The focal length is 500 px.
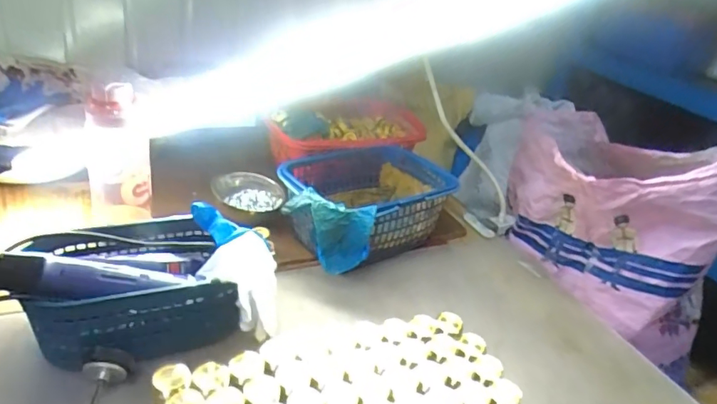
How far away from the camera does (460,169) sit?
132.0cm

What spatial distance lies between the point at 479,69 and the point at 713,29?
0.646m

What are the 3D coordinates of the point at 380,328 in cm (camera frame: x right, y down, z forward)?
(2.3, 13.6, 53.9)

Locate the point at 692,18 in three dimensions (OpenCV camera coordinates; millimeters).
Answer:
(834, -456, 1249)

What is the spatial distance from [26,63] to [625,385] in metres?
1.042

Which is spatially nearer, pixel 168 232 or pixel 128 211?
pixel 168 232

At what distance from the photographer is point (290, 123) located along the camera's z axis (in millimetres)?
865

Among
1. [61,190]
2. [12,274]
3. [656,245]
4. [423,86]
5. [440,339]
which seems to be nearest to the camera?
[12,274]

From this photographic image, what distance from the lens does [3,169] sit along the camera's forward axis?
758 millimetres

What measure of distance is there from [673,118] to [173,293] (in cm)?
108.6

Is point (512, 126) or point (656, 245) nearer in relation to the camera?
point (656, 245)

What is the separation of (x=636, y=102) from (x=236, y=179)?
933 mm

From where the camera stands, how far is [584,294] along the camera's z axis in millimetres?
742

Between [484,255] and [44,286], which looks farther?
[484,255]

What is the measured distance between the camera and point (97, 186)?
730 mm

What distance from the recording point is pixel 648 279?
679 mm

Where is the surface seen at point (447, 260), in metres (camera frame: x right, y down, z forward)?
(0.134, 0.089, 0.757)

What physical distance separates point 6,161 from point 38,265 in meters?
0.392

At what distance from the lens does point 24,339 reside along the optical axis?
1.688 feet

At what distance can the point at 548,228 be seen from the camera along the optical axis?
80.5cm

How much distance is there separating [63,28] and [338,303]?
0.753 metres

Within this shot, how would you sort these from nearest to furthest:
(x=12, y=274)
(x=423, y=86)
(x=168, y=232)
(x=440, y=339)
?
(x=12, y=274) → (x=440, y=339) → (x=168, y=232) → (x=423, y=86)

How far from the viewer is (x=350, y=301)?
659mm
